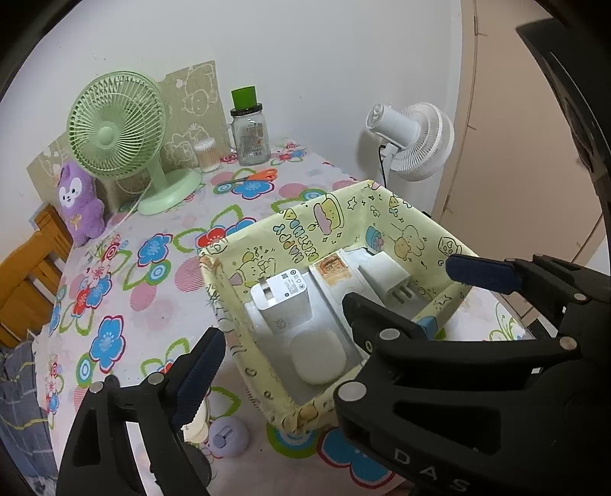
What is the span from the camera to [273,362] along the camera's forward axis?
0.693ft

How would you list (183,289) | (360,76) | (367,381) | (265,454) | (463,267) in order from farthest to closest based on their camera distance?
(360,76) → (183,289) → (265,454) → (463,267) → (367,381)

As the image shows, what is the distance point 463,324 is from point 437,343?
215mm

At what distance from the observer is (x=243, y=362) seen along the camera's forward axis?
0.123 metres

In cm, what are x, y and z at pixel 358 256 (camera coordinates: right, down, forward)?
(6.3, -1.2, 28.6)

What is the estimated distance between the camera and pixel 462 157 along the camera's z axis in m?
0.886

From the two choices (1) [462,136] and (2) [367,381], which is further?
(1) [462,136]

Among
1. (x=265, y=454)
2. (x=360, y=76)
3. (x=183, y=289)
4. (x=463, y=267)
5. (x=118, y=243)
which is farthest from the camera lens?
(x=360, y=76)

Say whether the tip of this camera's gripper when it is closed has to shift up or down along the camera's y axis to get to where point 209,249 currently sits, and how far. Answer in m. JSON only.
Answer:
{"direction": "up", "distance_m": 0.049}

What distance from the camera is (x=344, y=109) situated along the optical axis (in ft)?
2.083

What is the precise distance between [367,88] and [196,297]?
31.50 inches

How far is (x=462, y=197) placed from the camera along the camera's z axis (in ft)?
3.271

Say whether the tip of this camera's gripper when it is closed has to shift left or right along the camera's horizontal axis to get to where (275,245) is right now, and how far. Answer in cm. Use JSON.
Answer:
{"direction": "left", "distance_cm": 3.0}

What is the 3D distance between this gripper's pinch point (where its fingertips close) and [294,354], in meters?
0.080

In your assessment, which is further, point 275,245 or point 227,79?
point 227,79

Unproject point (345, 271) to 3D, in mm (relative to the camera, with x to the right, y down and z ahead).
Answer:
(39, 4, 242)

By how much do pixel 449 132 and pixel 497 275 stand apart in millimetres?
646

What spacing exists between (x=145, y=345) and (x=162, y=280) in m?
0.102

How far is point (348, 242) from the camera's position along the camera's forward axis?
272mm

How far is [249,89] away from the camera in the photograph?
0.373 metres

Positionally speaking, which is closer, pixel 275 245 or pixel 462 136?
pixel 275 245

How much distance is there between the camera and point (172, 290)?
28.2cm

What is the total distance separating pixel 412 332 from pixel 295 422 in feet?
0.239

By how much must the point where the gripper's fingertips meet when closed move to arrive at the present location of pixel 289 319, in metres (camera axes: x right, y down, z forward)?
(-0.017, 0.015, 0.086)

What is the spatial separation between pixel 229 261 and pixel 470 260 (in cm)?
18.9

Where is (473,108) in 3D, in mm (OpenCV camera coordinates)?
(751, -722, 678)

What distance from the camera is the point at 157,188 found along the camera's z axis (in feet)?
1.408
